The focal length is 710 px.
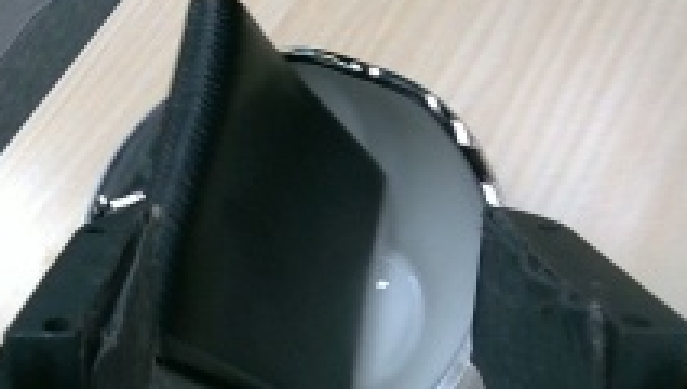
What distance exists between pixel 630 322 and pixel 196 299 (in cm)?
11.1

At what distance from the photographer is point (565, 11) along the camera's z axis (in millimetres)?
333

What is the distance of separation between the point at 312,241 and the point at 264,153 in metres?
0.03

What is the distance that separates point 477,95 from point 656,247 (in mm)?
99

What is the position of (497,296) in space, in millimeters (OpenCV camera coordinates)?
(21, 14, 99)

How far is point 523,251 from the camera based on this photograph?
0.09m

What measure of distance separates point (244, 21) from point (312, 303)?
83 mm

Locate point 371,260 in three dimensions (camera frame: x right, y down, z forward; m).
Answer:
(0.009, 0.023, 0.241)

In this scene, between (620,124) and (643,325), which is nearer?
(643,325)

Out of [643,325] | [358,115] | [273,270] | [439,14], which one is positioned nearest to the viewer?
[643,325]

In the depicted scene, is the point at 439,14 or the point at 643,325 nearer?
the point at 643,325

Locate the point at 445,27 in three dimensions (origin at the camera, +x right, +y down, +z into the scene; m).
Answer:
(0.048, -0.080, 0.347)

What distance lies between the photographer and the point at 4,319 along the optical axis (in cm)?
33.0

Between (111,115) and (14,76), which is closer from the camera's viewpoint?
(111,115)

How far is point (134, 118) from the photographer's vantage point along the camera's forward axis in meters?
0.37

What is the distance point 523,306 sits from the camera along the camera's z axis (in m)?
0.09

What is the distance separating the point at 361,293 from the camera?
0.759ft

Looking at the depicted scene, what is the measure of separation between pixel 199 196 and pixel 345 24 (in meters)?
0.22

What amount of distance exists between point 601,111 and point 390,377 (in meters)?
0.14

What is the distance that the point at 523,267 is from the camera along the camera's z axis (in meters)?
0.09

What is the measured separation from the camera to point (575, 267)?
0.285 feet

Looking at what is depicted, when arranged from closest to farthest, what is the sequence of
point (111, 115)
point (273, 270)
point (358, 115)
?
point (273, 270) → point (358, 115) → point (111, 115)

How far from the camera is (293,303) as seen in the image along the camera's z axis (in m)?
0.20
